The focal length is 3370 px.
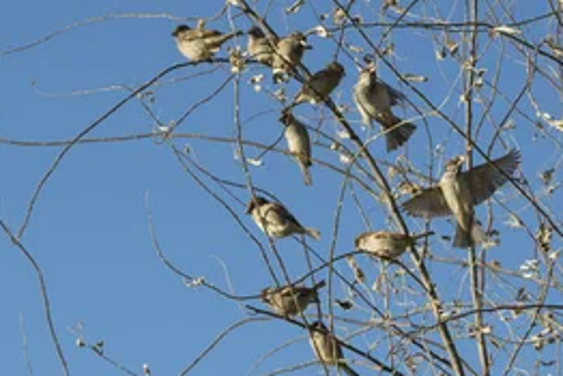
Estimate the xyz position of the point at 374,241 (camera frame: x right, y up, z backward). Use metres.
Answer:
(0.14, -0.08, -5.15)

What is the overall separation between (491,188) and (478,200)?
3 centimetres

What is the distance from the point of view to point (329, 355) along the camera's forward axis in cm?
520

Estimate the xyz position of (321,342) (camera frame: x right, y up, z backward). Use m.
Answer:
(0.06, -0.24, -5.18)

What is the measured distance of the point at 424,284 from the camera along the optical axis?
17.1 ft

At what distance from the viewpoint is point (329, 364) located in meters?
5.23

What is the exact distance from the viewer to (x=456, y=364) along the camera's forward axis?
17.1 feet

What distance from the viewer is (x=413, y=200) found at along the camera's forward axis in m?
5.12

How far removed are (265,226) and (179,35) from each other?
1.09ft

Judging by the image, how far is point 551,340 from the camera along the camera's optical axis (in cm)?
553

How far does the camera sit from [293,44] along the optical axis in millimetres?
5088

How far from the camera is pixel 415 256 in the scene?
5.22 m

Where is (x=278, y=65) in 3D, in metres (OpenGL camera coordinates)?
(0.00, 0.19, -5.15)

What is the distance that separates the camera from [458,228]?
5.21 metres
